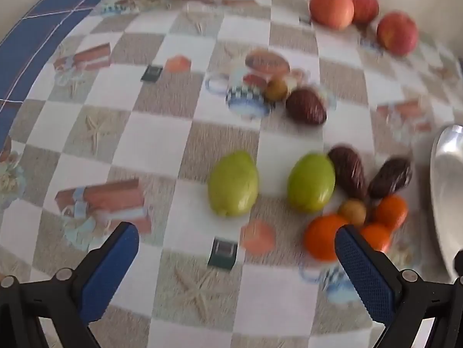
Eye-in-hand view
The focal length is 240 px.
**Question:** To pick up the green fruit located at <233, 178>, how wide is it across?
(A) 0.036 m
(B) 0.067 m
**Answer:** (A)

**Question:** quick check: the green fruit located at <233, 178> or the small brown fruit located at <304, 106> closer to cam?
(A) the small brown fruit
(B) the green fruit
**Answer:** (B)

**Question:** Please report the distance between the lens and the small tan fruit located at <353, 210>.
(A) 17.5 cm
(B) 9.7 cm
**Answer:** (A)

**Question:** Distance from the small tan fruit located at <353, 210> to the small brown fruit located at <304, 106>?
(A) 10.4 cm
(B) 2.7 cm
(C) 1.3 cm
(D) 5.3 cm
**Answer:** (A)

